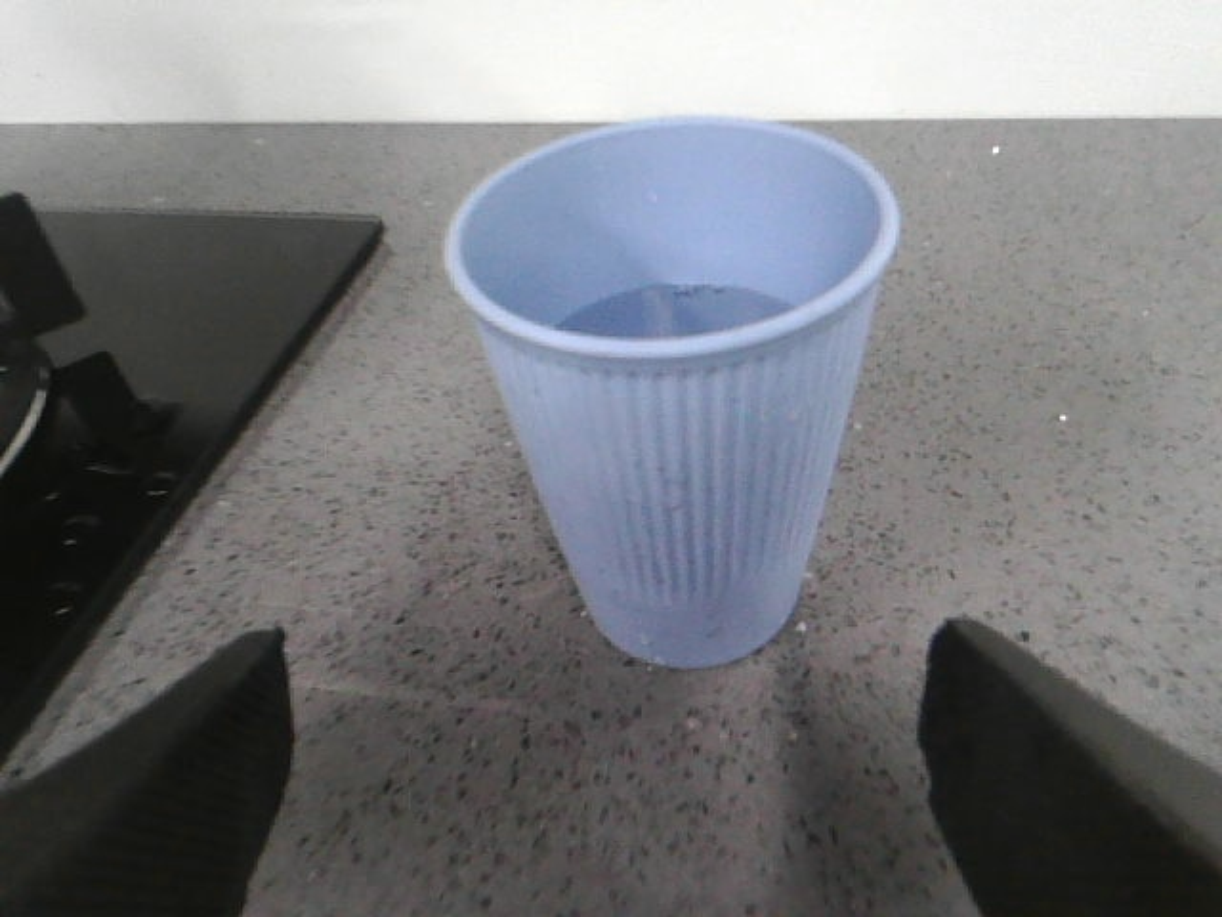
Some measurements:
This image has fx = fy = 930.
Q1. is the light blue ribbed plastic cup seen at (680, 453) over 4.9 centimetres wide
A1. yes

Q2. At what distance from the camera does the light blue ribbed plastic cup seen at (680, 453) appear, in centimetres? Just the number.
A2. 15.6

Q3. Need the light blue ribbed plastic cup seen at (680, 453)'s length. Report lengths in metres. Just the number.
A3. 0.104

